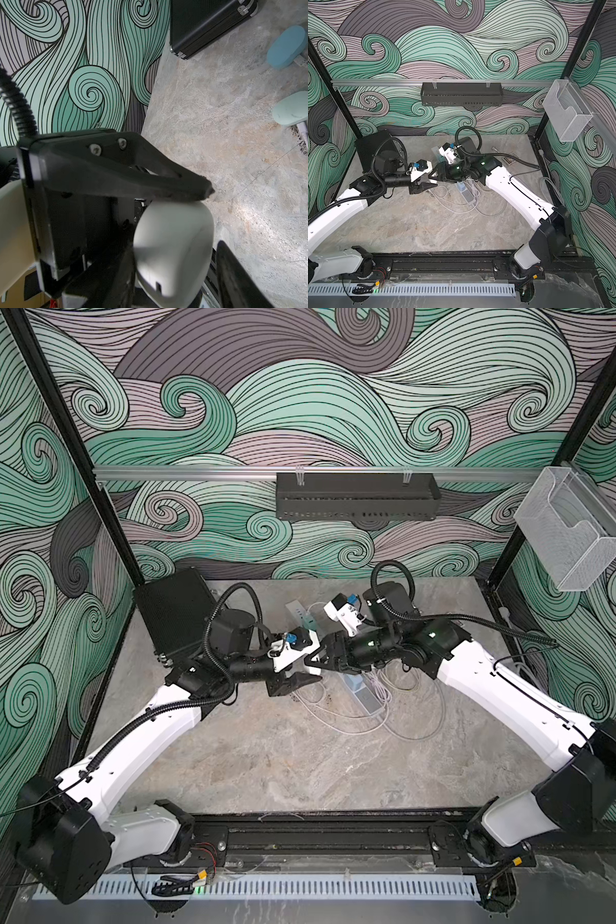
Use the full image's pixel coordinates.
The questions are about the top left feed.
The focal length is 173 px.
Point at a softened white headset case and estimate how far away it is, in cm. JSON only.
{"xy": [171, 240], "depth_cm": 7.8}
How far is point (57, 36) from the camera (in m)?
0.463
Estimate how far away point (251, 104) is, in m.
0.345
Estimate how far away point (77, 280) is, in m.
0.108
